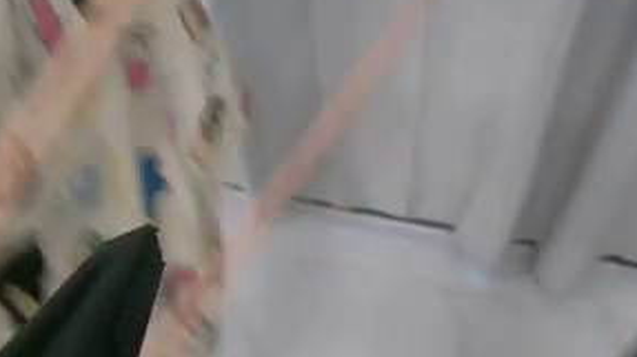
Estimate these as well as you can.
From the viewpoint of this photo, pixel (489,85) is 1049 millimetres away.
The range from the camera to pixel (540,327) is 1202 millimetres.
For pixel (569,205) versus pixel (631,138), the deeper object is pixel (569,205).
From the viewpoint of this photo, pixel (398,262) is 1284 millimetres away.
The depth of pixel (558,16) is 903 millimetres.
Pixel (254,169) is at a depth of 1304 millimetres.
The distance separating pixel (569,205) and pixel (254,169) is roughly 545 millimetres.
